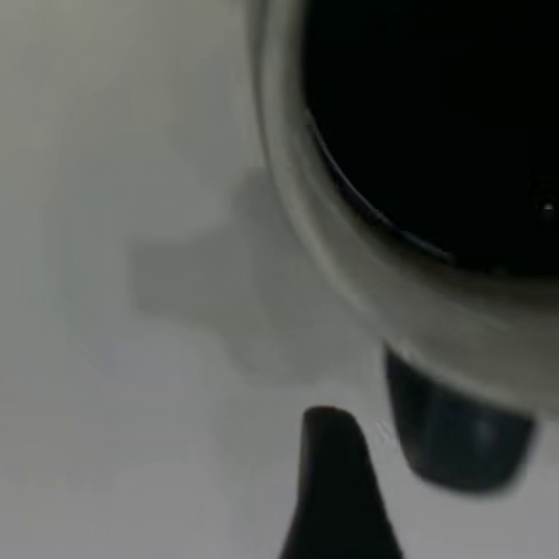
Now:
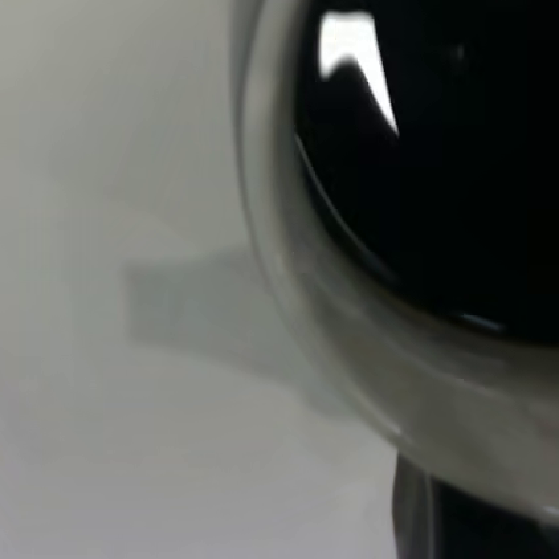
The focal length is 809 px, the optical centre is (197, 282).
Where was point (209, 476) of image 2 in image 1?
[182, 222]
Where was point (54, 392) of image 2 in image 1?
[34, 105]
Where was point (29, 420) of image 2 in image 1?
[1, 136]
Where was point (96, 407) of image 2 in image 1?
[75, 127]
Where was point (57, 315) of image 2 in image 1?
[52, 8]
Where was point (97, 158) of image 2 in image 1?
out of view
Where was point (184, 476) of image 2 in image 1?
[155, 220]
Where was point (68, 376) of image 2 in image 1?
[51, 86]
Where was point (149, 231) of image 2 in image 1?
out of view
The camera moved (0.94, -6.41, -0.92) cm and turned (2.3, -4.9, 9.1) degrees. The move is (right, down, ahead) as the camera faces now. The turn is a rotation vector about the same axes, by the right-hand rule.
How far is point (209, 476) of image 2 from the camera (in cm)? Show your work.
Same point in image 1: (182, 222)
Lens distortion: small
Corrected for the turn = (182, 222) rotated by (-2.3, 4.9, -9.1) degrees = (244, 252)
Parallax in y = 252 - 476 = -224 px
Pixels from centre = 252 - 282 = -30 px
Depth = (focal length · move down - pixels from centre · move ahead) / parallax = (809 · (-6.41) - (-30) · (-0.92)) / (-224) = (-5185.69 - 27.6) / (-224) = -5213.29 / (-224) = 23.3 cm
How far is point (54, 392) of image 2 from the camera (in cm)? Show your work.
Same point in image 1: (34, 105)
Lens distortion: small
Corrected for the turn = (34, 105) rotated by (-2.3, 4.9, -9.1) degrees = (83, 163)
Parallax in y = 163 - 392 = -229 px
Pixels from centre = 163 - 282 = -119 px
Depth = (focal length · move down - pixels from centre · move ahead) / parallax = (809 · (-6.41) - (-119) · (-0.92)) / (-229) = (-5185.69 - 109.48) / (-229) = -5295.17 / (-229) = 23.1 cm
